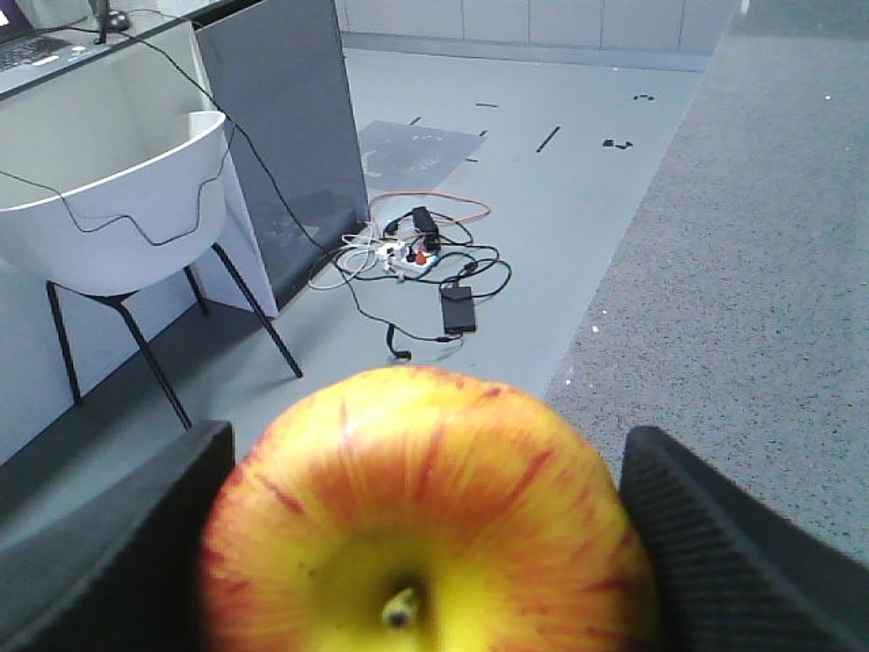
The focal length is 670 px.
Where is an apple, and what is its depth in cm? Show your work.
Location: (417, 510)
Opposite edges: (213, 509), (622, 509)
Apparent size = 622 − 213 = 409 px
Actual size ≈ 5.9 cm
Depth = focal length × actual size / apparent size = 670 × 5.9 / 409 = 9.7 cm
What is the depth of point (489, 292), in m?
2.170
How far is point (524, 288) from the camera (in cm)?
217.4
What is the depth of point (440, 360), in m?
1.931
